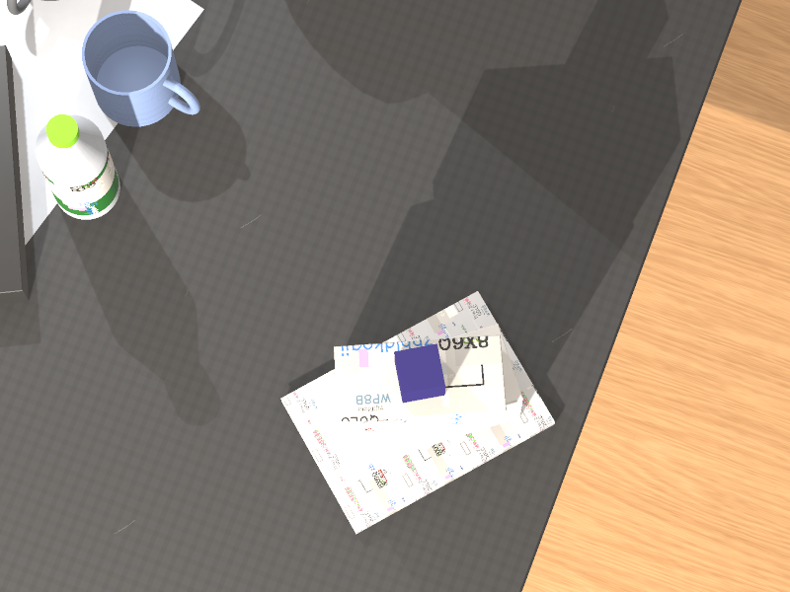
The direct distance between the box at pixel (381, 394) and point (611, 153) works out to 0.39 m.
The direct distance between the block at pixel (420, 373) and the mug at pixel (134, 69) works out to 0.50 m.
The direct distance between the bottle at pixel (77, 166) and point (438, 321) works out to 0.39 m.
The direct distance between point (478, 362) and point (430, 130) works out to 0.32 m.
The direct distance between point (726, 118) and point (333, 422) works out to 1.12 m.
